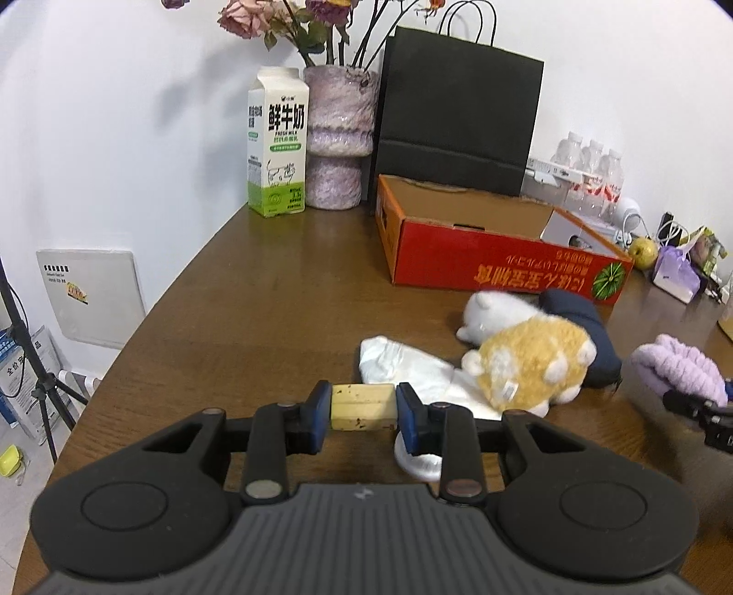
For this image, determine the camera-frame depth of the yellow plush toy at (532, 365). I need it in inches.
6.8 in
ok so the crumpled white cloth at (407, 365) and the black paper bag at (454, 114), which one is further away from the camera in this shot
The black paper bag
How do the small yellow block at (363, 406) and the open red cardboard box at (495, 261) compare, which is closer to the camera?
The small yellow block
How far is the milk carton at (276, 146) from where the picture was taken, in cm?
44.5 cm
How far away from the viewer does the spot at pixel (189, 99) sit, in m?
0.523 m
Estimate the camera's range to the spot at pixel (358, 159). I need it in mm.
525 mm
